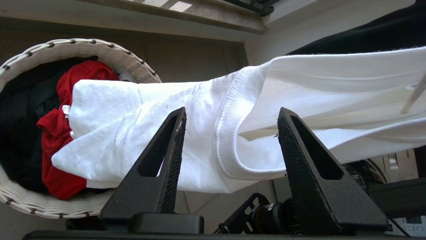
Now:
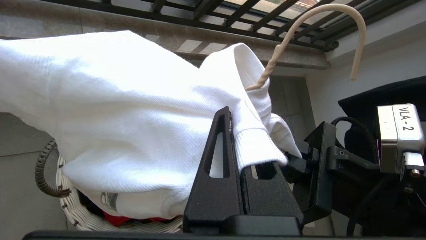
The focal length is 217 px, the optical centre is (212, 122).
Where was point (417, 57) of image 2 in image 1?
[334, 23]
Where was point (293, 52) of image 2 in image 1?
[235, 14]
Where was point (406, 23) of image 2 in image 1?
out of view
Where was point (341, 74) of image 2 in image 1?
[275, 39]
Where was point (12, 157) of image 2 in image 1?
out of view
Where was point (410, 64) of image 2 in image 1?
[330, 29]
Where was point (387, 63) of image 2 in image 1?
[313, 28]
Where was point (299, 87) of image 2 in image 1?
[238, 52]
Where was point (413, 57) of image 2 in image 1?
[332, 22]
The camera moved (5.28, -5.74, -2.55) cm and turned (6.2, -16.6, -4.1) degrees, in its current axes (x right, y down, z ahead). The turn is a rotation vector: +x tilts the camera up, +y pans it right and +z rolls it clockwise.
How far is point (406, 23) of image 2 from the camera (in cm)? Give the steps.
In image 1: out of view, so can't triangulate
Depth ~ 86.9 cm
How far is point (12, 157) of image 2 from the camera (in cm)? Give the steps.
In image 1: out of view, so can't triangulate
Depth ~ 66.0 cm
